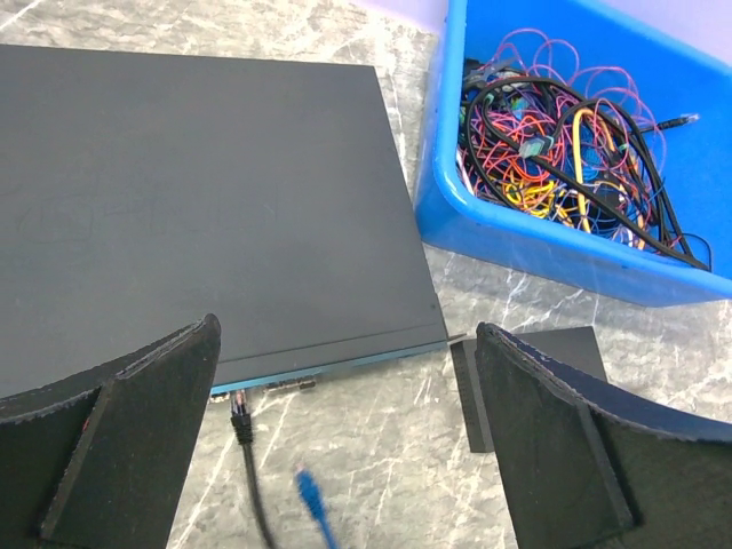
The side-to-side move that centers the gripper on the blue-booted connector seen at (309, 491) is 3.8 centimeters to the left.
Measured along the approach axis, the fingertips are short of the blue-booted connector seen at (309, 491) by 1.2 centimeters.
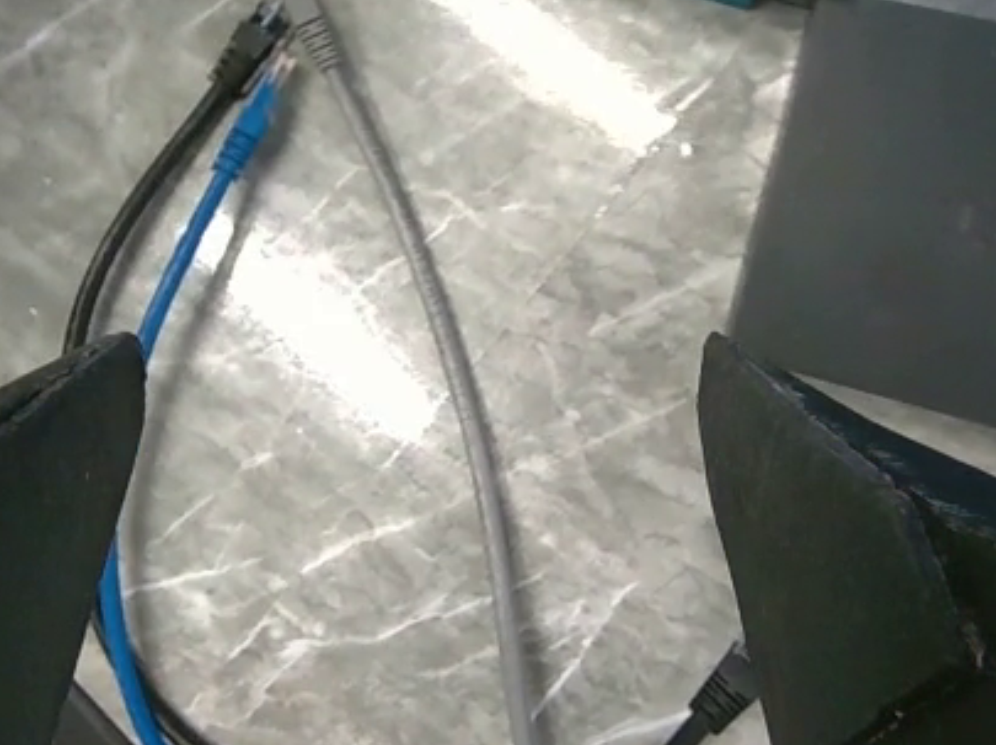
The side-to-side move that centers the gripper on the black connector seen at (729, 689) is 8.1 centimeters to the right.
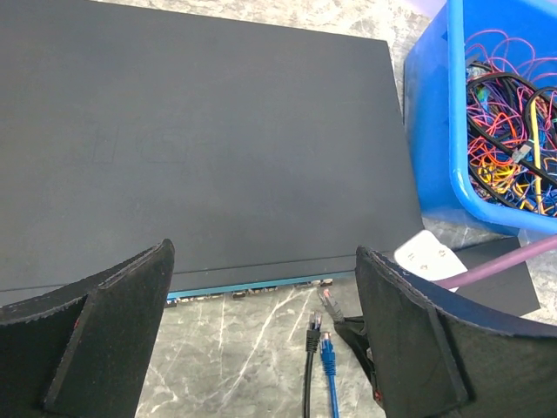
The side-to-side move that centers the gripper on the blue-booted connector seen at (327, 352) is 5.9 centimeters to the right.
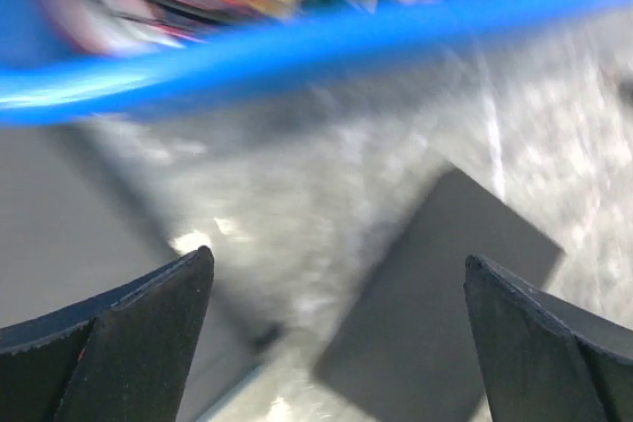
The side-to-side move that centers the gripper on the blue bin seen at (45, 85) is 10.1 centimeters to the left.
